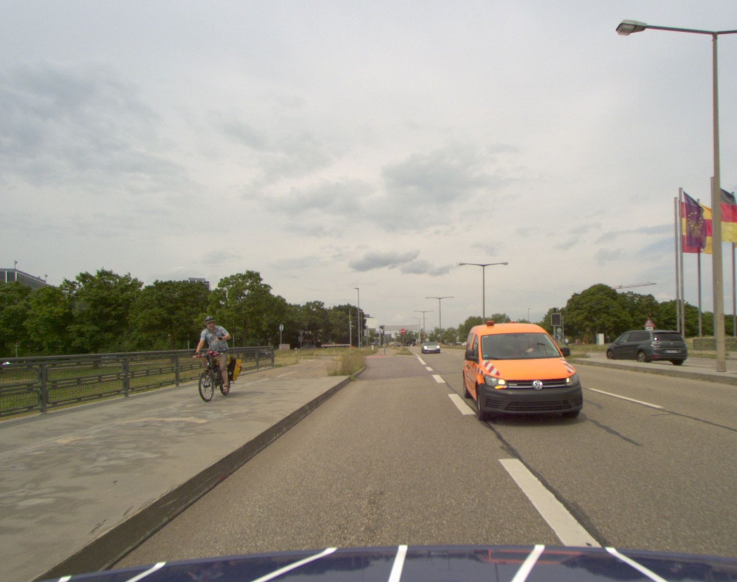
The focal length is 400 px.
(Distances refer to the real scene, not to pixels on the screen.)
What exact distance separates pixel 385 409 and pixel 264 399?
324 cm

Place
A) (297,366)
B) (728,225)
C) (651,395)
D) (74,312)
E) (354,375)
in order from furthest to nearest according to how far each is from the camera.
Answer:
(74,312) > (728,225) > (297,366) > (354,375) > (651,395)

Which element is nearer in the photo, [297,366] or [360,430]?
[360,430]

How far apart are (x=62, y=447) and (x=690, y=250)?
209 ft

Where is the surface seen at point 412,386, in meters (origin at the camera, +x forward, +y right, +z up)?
(13.95, 1.63, -3.41)

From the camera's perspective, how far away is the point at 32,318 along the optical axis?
182 ft

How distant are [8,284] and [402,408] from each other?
68.7 m

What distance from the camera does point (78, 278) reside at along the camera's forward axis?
5673 centimetres

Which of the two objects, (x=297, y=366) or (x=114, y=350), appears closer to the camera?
(x=297, y=366)

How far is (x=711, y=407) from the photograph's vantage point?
812cm

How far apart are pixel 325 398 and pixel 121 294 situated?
5392 centimetres

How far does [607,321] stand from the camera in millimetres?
69710

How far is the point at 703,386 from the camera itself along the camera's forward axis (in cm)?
1040

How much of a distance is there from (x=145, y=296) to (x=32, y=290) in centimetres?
1949

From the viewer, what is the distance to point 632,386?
12043mm

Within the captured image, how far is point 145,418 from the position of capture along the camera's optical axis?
797cm

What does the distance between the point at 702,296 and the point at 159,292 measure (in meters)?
69.8

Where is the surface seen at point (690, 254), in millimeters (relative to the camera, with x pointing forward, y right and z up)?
(49503, 41672, 4675)

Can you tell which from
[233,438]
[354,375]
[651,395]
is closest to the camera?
[233,438]

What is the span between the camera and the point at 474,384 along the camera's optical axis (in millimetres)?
7904

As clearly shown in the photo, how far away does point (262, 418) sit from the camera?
768 centimetres

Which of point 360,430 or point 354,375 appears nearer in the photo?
point 360,430

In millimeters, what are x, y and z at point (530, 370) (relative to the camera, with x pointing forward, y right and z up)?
(8060, 3442, -1671)
